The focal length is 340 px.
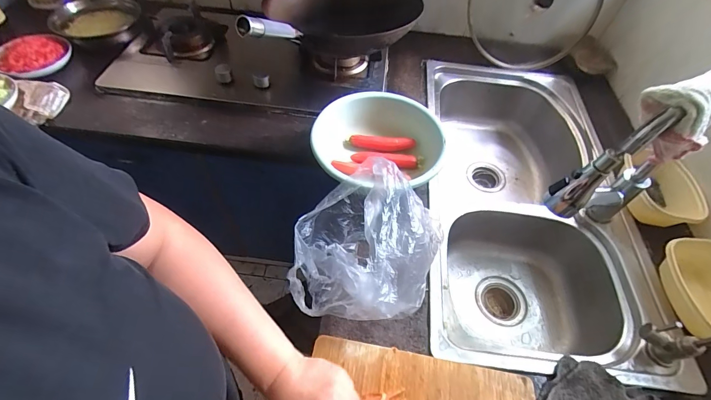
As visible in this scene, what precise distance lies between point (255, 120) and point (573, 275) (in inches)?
32.16

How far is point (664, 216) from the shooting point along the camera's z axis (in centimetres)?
67.4

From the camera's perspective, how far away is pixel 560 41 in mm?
1080

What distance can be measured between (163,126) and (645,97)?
0.91 metres

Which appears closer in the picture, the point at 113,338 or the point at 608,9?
the point at 113,338

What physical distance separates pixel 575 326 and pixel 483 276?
0.21 meters

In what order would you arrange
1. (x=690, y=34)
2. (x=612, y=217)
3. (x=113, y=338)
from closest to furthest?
1. (x=113, y=338)
2. (x=612, y=217)
3. (x=690, y=34)

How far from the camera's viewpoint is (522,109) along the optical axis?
1.03 m

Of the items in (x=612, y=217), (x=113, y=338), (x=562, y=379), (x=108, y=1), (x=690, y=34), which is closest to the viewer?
(x=113, y=338)

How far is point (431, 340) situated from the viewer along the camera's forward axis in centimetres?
54.8

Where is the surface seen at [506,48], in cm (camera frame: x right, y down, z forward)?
(46.7, -46.9, 106.0)

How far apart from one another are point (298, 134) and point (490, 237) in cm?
50.8

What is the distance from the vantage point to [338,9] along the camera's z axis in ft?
3.14

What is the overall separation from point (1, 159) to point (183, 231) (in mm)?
192

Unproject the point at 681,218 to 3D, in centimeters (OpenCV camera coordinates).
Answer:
(62.8, 3.5, 65.9)

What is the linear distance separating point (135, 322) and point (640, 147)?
1.892 feet

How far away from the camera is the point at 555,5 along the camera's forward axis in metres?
1.04

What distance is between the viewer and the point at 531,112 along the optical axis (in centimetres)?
102.6

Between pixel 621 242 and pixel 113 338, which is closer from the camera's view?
pixel 113 338

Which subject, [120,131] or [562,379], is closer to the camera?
[562,379]

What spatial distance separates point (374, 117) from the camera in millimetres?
774

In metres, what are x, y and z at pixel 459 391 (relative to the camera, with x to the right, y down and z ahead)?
(0.150, 0.276, 0.491)

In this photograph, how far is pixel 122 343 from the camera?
0.20 metres
